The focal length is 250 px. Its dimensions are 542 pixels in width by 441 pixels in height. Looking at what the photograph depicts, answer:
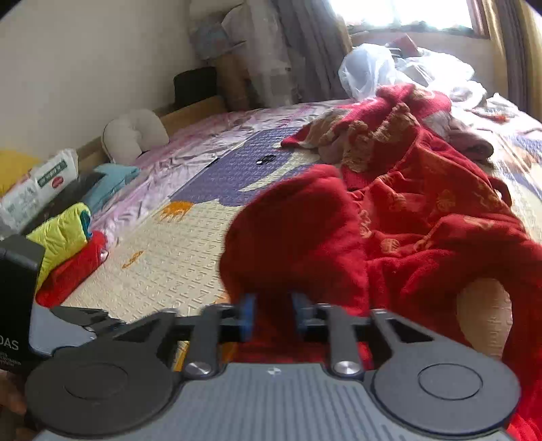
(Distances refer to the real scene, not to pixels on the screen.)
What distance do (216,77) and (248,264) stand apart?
198.9 cm

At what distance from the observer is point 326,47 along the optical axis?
4.412ft

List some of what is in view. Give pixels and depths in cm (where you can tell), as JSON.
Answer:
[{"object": "plain red garment", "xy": [295, 237], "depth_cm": 14.0}, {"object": "brownish cloth", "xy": [474, 142], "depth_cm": 35.9}, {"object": "embossed cream play mat", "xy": [176, 258], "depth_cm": 36.7}, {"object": "white plastic bag", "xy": [369, 70], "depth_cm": 92.9}, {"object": "white packet", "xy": [41, 183]}, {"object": "pale cushion", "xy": [134, 134], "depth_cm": 113.4}]

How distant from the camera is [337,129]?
1.611 feet

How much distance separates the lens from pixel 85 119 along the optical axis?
1041mm

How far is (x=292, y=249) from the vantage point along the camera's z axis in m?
0.140

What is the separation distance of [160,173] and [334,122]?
62.9 centimetres

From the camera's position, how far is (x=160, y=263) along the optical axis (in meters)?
0.372

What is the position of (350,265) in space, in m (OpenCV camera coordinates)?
(0.043, 0.017, 0.136)

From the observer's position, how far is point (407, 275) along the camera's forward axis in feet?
0.583

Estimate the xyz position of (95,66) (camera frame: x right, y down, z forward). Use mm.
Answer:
(-1088, -1018, 993)

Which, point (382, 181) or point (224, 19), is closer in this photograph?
point (382, 181)

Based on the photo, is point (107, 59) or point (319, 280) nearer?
point (319, 280)

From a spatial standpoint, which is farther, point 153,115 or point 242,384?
point 153,115

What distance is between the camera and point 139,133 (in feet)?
3.815

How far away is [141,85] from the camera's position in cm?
130.4

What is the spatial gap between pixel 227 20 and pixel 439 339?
2.166 metres

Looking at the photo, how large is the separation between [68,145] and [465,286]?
5.318ft
